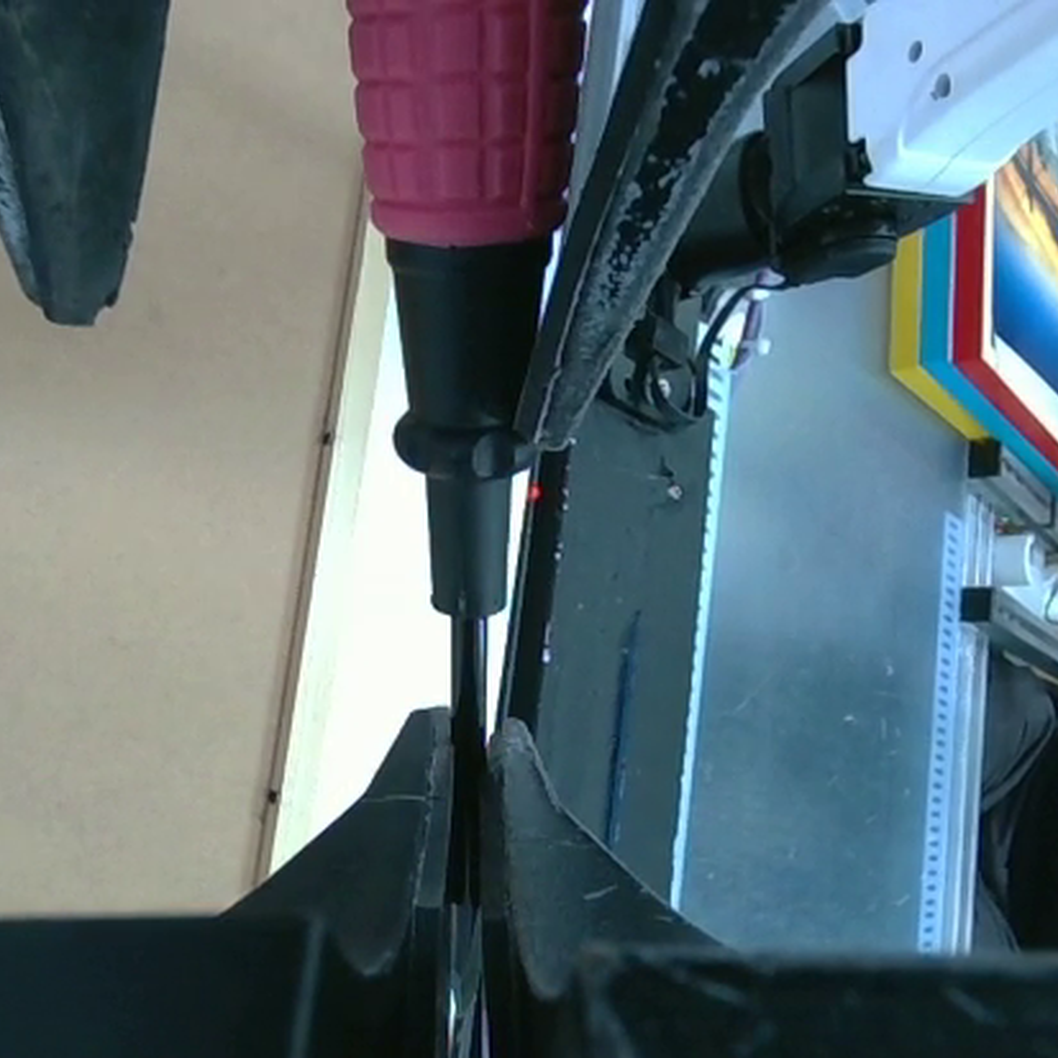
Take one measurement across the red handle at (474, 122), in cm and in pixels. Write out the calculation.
Real span ≈ 1.9 cm
Opposite edges: (359, 122), (572, 122)
Span in pixels = 572 − 359 = 213 px
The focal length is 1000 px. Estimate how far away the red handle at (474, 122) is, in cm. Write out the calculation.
Distance from the camera = focal length × real span ÷ span in pixels = 1000 × 1.9 ÷ 213 = 8.9 cm
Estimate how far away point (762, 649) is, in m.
0.580
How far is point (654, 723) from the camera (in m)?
0.502
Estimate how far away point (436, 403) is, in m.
0.103
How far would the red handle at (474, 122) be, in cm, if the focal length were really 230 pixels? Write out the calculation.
Distance from the camera = focal length × real span ÷ span in pixels = 230 × 1.9 ÷ 213 = 2.1 cm
